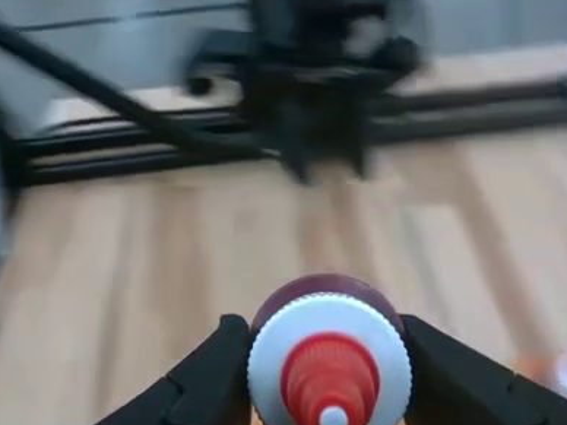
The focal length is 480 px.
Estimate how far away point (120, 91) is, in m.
0.526
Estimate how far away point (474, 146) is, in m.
0.577
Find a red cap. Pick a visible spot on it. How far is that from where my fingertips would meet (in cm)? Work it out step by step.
Where the fingertips would meet: at (323, 332), depth: about 10.9 cm
Red cap: at (329, 384), depth: about 7.2 cm
Forward = object depth - fingertip depth = 7.2 - 10.9 = -3.7 cm
Right of the fingertips: about -0.3 cm
Down from the fingertips: about 0.2 cm
Straight-line distance = sqrt(forward^2 + right^2 + down^2) = sqrt((-3.7)^2 + (-0.3)^2 + 0.2^2) = 3.7 cm
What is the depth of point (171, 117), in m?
0.566
